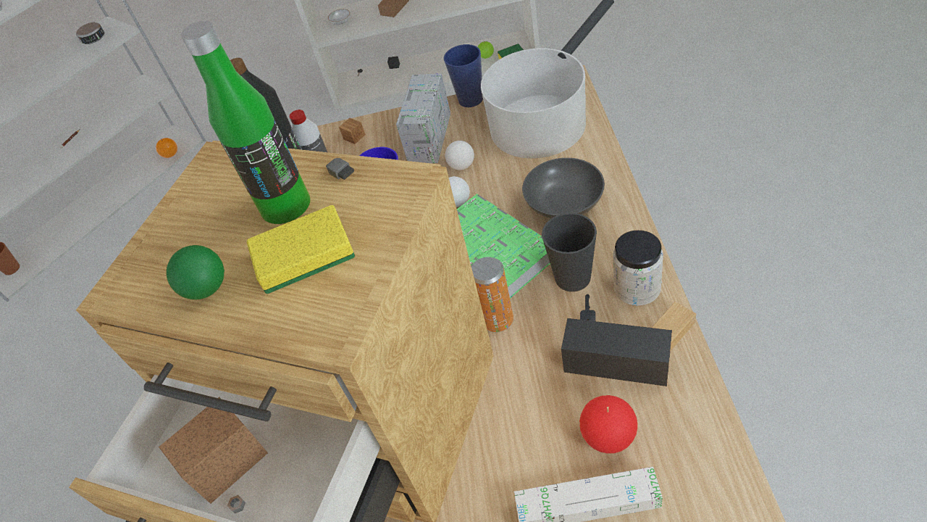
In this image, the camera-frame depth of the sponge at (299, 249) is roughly 75.1 cm.
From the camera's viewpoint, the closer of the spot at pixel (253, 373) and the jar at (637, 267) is the spot at pixel (253, 373).
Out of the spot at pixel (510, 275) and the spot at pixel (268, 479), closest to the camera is the spot at pixel (268, 479).
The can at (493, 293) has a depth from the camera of 108.3 cm.
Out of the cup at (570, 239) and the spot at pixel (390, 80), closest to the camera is the cup at (570, 239).
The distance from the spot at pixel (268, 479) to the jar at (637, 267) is 59.5 cm.
